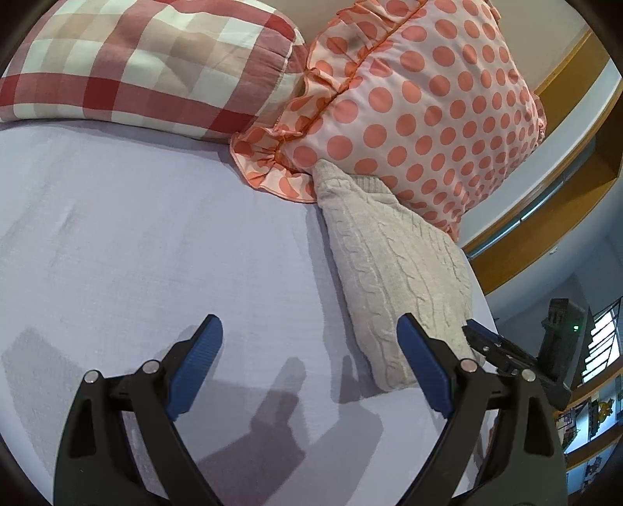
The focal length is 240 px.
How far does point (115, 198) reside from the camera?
0.381 ft

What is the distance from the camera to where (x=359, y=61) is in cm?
20.5

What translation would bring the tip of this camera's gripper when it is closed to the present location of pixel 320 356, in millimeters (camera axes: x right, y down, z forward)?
(7, 32, 17)

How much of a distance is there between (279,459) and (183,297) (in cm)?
10.4

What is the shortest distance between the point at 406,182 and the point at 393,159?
45 millimetres

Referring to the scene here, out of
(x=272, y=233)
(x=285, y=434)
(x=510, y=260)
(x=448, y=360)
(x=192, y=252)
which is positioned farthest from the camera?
(x=510, y=260)

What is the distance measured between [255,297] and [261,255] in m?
0.034

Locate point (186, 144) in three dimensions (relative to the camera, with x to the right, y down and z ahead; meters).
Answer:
(-0.115, -0.103, 0.185)

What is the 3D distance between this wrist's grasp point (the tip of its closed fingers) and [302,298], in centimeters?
3.7

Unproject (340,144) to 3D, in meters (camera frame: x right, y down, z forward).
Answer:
(0.032, -0.116, 0.233)

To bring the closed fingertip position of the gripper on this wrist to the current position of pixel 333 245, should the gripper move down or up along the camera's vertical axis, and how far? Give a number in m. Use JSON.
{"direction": "up", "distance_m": 0.043}

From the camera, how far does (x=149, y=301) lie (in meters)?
0.103

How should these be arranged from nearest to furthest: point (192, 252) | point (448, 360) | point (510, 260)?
1. point (448, 360)
2. point (192, 252)
3. point (510, 260)

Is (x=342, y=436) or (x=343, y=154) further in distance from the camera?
(x=343, y=154)

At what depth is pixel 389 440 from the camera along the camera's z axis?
0.134 meters

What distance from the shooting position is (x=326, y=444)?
4.37 inches

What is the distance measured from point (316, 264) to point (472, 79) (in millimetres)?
299

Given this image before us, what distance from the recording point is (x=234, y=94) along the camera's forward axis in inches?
6.29

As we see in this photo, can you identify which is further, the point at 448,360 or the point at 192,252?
the point at 192,252

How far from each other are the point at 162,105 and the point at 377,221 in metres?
0.215

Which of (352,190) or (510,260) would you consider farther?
(510,260)

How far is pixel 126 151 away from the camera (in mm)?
136

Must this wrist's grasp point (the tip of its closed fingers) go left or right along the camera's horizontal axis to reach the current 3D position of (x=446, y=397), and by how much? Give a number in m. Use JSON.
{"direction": "right", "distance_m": 0.045}

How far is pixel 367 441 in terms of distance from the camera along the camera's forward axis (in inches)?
4.95

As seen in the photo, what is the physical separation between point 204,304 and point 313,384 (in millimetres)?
81

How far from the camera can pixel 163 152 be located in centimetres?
16.1

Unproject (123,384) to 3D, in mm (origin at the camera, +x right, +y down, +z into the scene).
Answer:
(-65, 45, 55)
